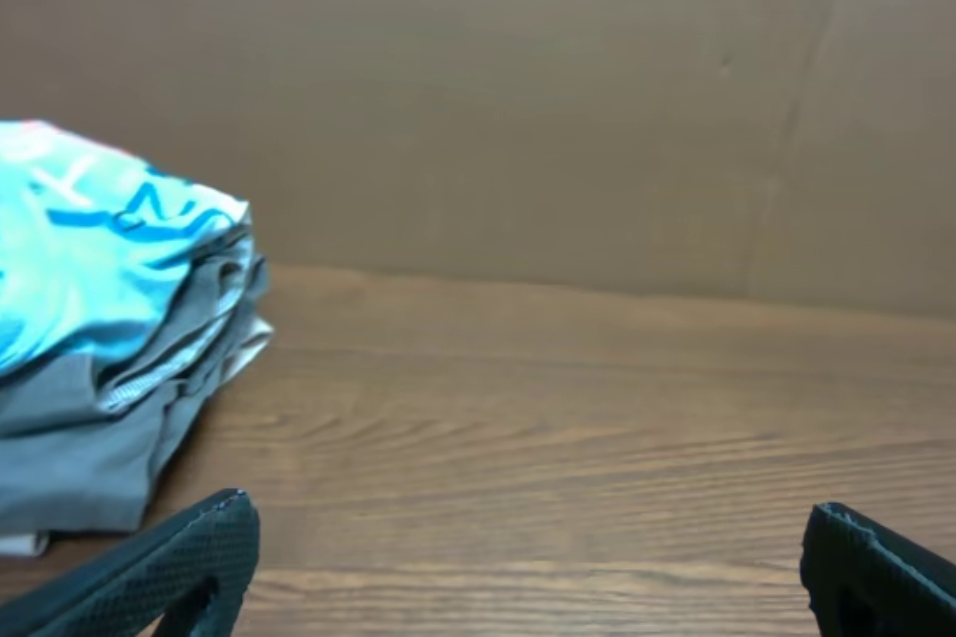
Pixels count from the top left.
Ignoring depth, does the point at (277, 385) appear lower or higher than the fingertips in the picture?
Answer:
higher
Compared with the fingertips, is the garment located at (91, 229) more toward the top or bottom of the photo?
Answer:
top
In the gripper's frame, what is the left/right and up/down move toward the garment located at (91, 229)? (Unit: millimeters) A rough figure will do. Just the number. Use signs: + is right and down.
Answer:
[-249, 23]
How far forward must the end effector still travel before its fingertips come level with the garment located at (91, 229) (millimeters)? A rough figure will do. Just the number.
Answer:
238
